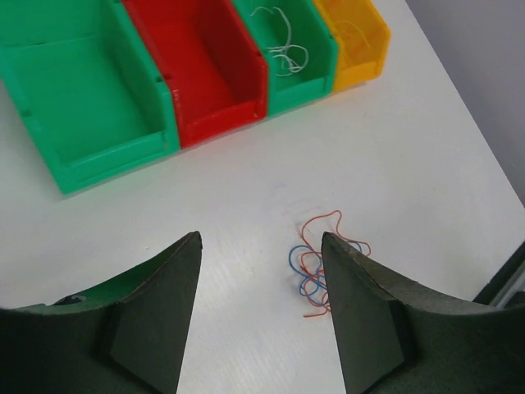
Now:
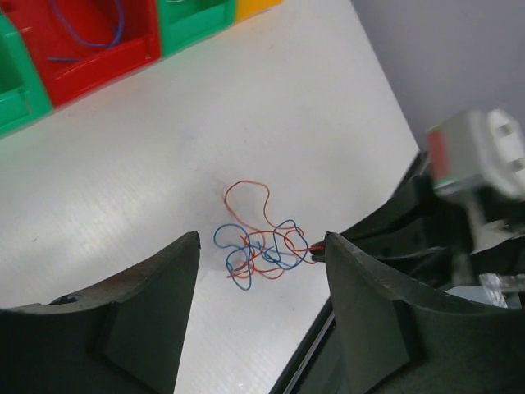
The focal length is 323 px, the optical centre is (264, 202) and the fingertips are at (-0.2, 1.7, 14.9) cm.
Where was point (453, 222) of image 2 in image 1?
out of view
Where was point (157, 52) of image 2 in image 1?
[264, 113]
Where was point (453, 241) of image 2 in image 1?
out of view
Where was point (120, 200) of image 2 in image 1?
[216, 229]
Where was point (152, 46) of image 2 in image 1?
[260, 107]
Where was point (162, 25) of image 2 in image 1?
[270, 92]
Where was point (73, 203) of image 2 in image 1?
[181, 226]
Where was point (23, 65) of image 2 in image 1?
[168, 115]
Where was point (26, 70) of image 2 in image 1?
[169, 119]
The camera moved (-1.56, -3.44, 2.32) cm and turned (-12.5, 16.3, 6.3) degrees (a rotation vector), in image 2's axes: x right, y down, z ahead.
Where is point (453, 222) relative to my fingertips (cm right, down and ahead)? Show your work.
Same point in image 1: out of view, so can't triangulate
Depth by eye ≈ 19.7 cm
Right of the camera ≈ 11.7 cm
Down from the camera ≈ 1.2 cm
From the fingertips = (right, down, depth) − fingertips = (11.7, 1.2, 19.7) − (-0.2, 1.7, 14.9) = (11.9, -0.5, 4.8) cm
Between the fingers? no
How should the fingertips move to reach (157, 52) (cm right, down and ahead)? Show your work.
Same point in image 1: (264, 113)
Lens distortion: small
Corrected for the turn = (264, 113) rotated by (12.5, -16.3, -6.3) degrees = (149, 30)
Disparity in y = 30 − 52 = -22 px
Pixels from centre = 30 − 202 = -172 px
Depth = (focal length × move down − pixels from centre × move ahead) ÷ disparity = (323 × (-3.44) − (-172) × 2.32) ÷ (-22) = (-1111.12 − (-399.04)) ÷ (-22) = -712.08 ÷ (-22) = 32.4 cm
Right of the camera = (x − centre x) × depth ÷ focal length = (157 − 264) × 32.4 ÷ 323 = -10.7 cm
Down from the camera = (y − centre y) × depth ÷ focal length = (52 − 202) × 32.4 ÷ 323 = -15.0 cm
From the fingertips = (right, down, depth) − fingertips = (-10.7, -15.0, 32.4) − (-0.2, 1.7, 14.9) = (-10.5, -16.7, 17.5) cm
Between the fingers? no
